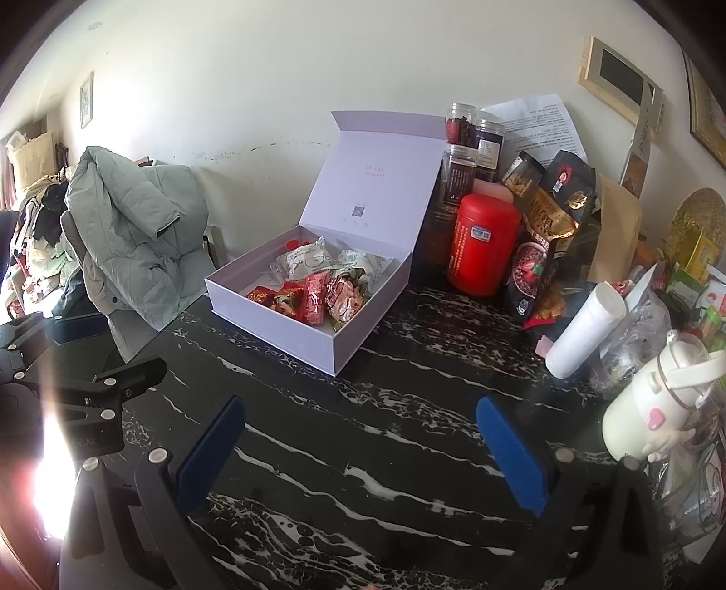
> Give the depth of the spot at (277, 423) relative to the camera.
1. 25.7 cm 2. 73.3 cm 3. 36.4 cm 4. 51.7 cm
1. 25.7 cm
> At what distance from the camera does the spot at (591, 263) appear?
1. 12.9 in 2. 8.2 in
1. 12.9 in
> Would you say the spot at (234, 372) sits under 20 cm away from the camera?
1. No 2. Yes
1. No
